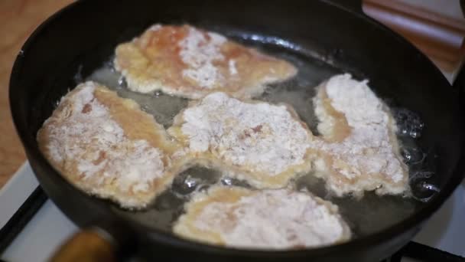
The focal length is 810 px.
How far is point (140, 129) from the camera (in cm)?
48.8
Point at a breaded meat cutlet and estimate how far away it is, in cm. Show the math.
Position in the image: (195, 64)
Opposite edges: (115, 57), (296, 72)
Apparent size = √((296 - 115)² + (72 - 57)²) = 182 px
True size ≈ 12.1 cm
Distance = focal length × true size / apparent size = 810 × 12.1 / 182 = 53.9 cm
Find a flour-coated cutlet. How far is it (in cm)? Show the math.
Position in the image: (261, 219)
Opposite edges: (180, 216), (346, 224)
Apparent size = √((346 - 180)² + (224 - 216)²) = 166 px
True size ≈ 8.9 cm
Distance = focal length × true size / apparent size = 810 × 8.9 / 166 = 43.4 cm
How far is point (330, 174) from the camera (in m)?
0.480
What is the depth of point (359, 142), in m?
0.498
